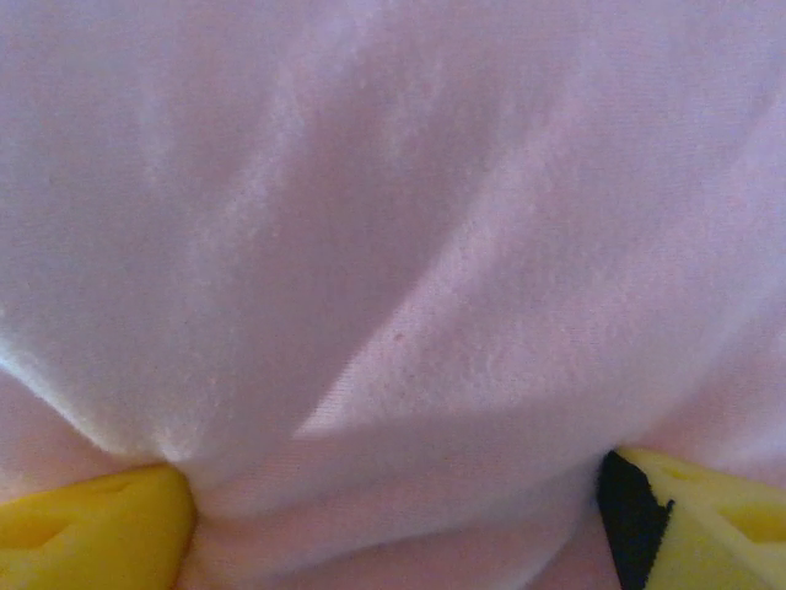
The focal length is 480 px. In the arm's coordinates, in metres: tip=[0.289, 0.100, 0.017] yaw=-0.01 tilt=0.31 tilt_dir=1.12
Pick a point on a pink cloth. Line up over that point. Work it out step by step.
Pink cloth: at (370, 263)
Spot straight below the gripper: (393, 475)
Error right in the picture ≈ -0.004 m
Error up in the picture ≈ 0.042 m
Picture right, in the arm's axes = (cos(yaw), sin(yaw)) = (cos(-0.01), sin(-0.01)) = (1.000, -0.010)
Picture up, in the arm's axes = (-sin(yaw), cos(yaw)) = (0.010, 1.000)
Move = error right · picture right + error up · picture up = -0.004 · (1.000, -0.010) + 0.042 · (0.010, 1.000) = (-0.004, 0.042) m
Target = tip + move = (0.289, 0.100) + (-0.004, 0.042) = (0.285, 0.142) m
Length of the move = √((-0.004)² + 0.042²) = 0.042 m
Lined up already (within 0.02 m)? 0.042 ≥ 0.02, so no
